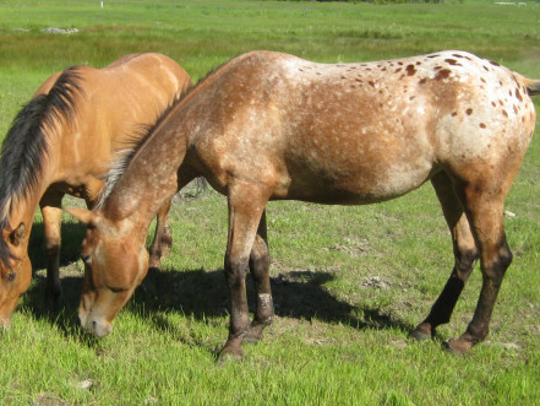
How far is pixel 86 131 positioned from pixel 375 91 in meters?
2.66

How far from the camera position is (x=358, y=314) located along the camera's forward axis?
5831 millimetres

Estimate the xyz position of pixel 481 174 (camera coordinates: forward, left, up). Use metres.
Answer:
(4.68, -1.52, 0.20)

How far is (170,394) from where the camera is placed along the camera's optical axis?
12.8 feet

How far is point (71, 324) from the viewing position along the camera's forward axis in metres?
5.32

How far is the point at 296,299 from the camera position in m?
6.29

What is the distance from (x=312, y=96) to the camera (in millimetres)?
4815

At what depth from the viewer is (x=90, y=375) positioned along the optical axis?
4.34 meters

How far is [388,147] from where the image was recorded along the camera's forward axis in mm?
4711

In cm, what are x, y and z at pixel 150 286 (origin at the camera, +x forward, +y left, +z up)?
(658, 123, -85)

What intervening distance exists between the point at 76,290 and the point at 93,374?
7.24ft

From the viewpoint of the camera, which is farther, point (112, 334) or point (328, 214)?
point (328, 214)

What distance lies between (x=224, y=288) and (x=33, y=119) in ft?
8.16

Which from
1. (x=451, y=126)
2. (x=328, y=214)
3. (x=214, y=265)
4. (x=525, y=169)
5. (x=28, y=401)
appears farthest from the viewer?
(x=525, y=169)

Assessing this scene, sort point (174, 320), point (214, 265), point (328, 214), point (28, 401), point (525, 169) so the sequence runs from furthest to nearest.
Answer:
point (525, 169)
point (328, 214)
point (214, 265)
point (174, 320)
point (28, 401)

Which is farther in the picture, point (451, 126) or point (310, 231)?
point (310, 231)

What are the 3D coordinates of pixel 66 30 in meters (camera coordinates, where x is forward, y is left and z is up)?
(44.86, 14.03, 11.90)

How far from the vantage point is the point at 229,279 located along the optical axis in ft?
16.1

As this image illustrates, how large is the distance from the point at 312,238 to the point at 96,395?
437cm

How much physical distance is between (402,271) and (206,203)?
3.85 metres

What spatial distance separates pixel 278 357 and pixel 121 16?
2533 inches

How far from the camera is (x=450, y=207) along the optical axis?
542 centimetres
